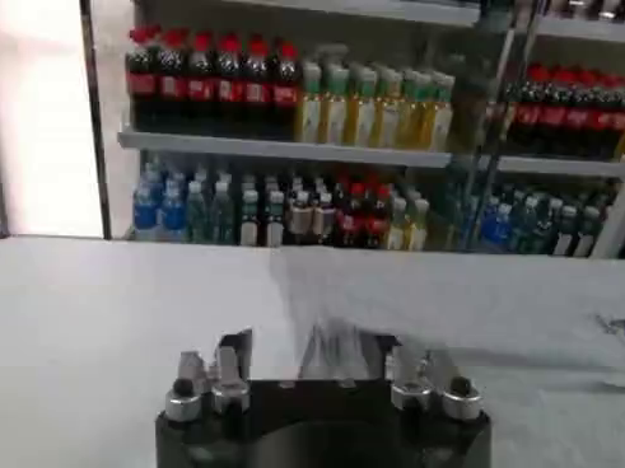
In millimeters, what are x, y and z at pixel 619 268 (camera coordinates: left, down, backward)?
(-321, 37, -461)

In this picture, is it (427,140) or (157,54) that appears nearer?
(157,54)

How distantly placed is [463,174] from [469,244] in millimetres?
199

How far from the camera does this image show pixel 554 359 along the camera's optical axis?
0.309 metres

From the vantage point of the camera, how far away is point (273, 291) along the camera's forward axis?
0.342 metres

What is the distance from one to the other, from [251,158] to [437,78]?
58.2 cm

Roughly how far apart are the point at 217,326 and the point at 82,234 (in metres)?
1.782

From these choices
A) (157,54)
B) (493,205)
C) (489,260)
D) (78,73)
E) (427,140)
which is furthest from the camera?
(78,73)

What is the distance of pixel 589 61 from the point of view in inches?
58.87

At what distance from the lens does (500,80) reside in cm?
101.6

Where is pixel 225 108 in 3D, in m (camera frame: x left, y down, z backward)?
(0.223, -0.320, -1.065)

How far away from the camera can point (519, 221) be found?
1310 mm

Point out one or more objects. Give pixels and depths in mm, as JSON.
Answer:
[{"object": "grey cloth", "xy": [327, 345], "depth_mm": 290}]

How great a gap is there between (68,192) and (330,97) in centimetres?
123.8

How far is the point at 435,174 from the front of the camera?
4.236ft

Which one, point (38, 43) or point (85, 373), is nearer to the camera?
point (85, 373)

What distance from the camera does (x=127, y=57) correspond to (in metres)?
0.992

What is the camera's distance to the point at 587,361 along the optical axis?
0.311 meters
